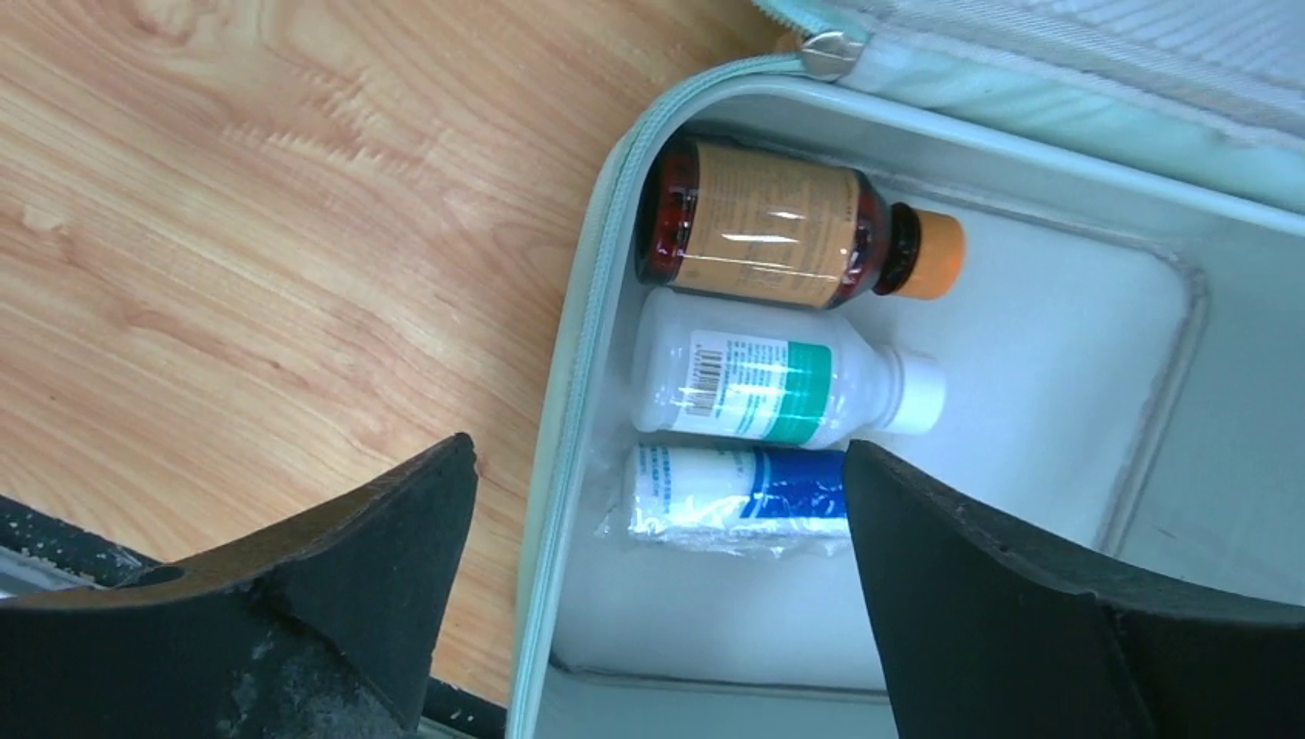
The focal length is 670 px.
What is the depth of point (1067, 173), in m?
0.170
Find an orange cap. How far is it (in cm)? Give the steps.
Location: (939, 260)
Endpoints: (922, 297), (945, 216)
Size in pixels = √((945 − 922)² + (297 − 216)²) = 84 px
Physical size ≈ 2.6 cm
Distance = focal length × physical size ÷ size in pixels = 670 × 2.6 ÷ 84 = 20.7 cm
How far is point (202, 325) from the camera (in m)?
0.217
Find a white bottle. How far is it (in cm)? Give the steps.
Location: (759, 373)
Endpoints: (782, 442), (795, 310)
Size in pixels = √((795 − 782)² + (442 − 310)²) = 133 px
Physical size ≈ 4.1 cm
Distance = focal length × physical size ÷ size in pixels = 670 × 4.1 ÷ 133 = 20.7 cm
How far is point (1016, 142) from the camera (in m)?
0.162
